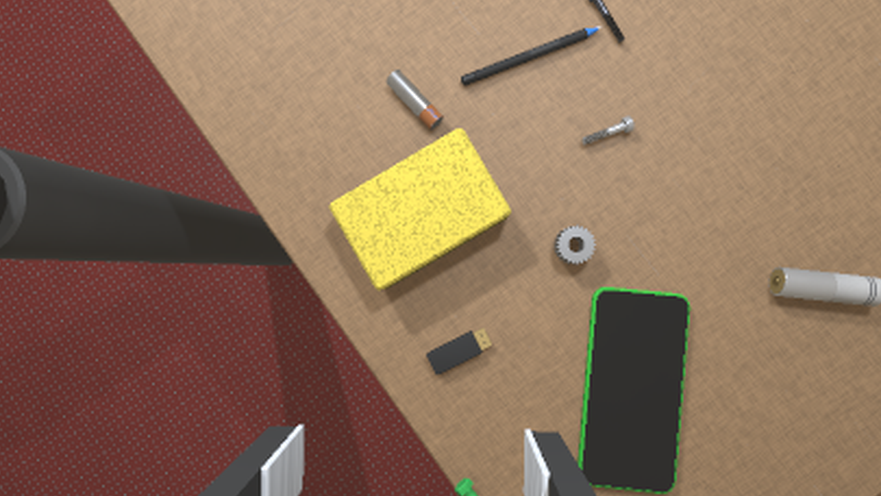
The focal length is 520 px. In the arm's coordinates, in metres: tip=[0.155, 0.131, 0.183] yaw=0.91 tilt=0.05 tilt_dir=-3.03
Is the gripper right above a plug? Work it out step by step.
Plug: pixel (457, 351)
Spot straight below the gripper: (446, 346)
Gap right in the picture ≈ 0.009 m
Gap up in the picture ≈ -0.003 m
Picture right, in the arm's axes = (cos(yaw), sin(yaw)) = (cos(0.91), sin(0.91)) = (0.614, 0.790)
Picture up, in the arm's axes = (-sin(yaw), cos(yaw)) = (-0.790, 0.614)
Move = gap right * picture right + gap up * picture up = 0.009 * (0.614, 0.790) + (-0.003) * (-0.790, 0.614) = (0.008, 0.005) m
New position = tip + move = (0.155, 0.131) + (0.008, 0.005) = (0.163, 0.136) m
Distance to move = sqrt(0.008^2 + 0.005^2) = 0.009 m
Lined up (within 0.02 m)? 0.009 < 0.02, so yes
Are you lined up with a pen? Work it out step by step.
Pen: pixel (527, 55)
Spot straight below the gripper: (446, 346)
Gap right in the picture ≈ 0.057 m
Gap up in the picture ≈ 0.220 m
Picture right, in the arm's axes = (cos(yaw), sin(yaw)) = (cos(0.91), sin(0.91)) = (0.614, 0.790)
Picture up, in the arm's axes = (-sin(yaw), cos(yaw)) = (-0.790, 0.614)
Move = gap right * picture right + gap up * picture up = 0.057 * (0.614, 0.790) + 0.220 * (-0.790, 0.614) = (-0.139, 0.180) m
New position = tip + move = (0.155, 0.131) + (-0.139, 0.180) = (0.016, 0.311) m
Distance to move = sqrt((-0.139)^2 + 0.180^2) = 0.227 m
Lined up (within 0.02 m)? 0.227 >= 0.02, so no
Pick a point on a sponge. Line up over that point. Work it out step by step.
Sponge: pixel (420, 209)
Spot straight below the gripper: (446, 346)
Gap right in the picture ≈ -0.019 m
Gap up in the picture ≈ 0.099 m
Picture right, in the arm's axes = (cos(yaw), sin(yaw)) = (cos(0.91), sin(0.91)) = (0.614, 0.790)
Picture up, in the arm's axes = (-sin(yaw), cos(yaw)) = (-0.790, 0.614)
Move = gap right * picture right + gap up * picture up = -0.019 * (0.614, 0.790) + 0.099 * (-0.790, 0.614) = (-0.090, 0.046) m
New position = tip + move = (0.155, 0.131) + (-0.090, 0.046) = (0.065, 0.177) m
Distance to move = sqrt((-0.090)^2 + 0.046^2) = 0.101 m
Lined up already (within 0.02 m)? 0.101 >= 0.02, so no
